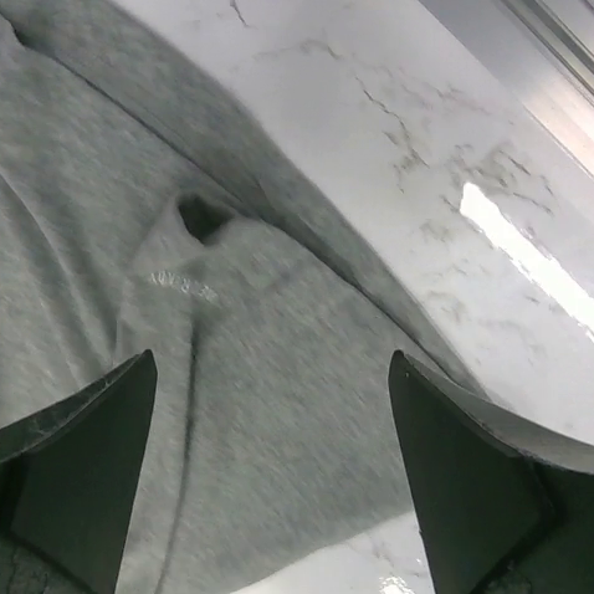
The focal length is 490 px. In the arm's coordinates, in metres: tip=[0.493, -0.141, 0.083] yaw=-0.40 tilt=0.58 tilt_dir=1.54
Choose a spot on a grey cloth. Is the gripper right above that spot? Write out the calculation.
Grey cloth: pixel (90, 210)
Where the gripper would land: (307, 298)
Offset right in the image ≈ -0.099 m
Offset up in the image ≈ 0.035 m
Image right, in the arm's axes = (cos(yaw), sin(yaw)) = (cos(-0.40), sin(-0.40)) = (0.921, -0.389)
Image up, in the arm's axes = (-sin(yaw), cos(yaw)) = (0.389, 0.921)
Move = offset right × image right + offset up × image up = -0.099 × (0.921, -0.389) + 0.035 × (0.389, 0.921) = (-0.078, 0.071) m
Goal = tip + move = (0.493, -0.141) + (-0.078, 0.071) = (0.415, -0.070) m
Distance to move = √((-0.078)² + 0.071²) = 0.105 m
Lined up (within 0.02 m)? 0.105 ≥ 0.02, so no
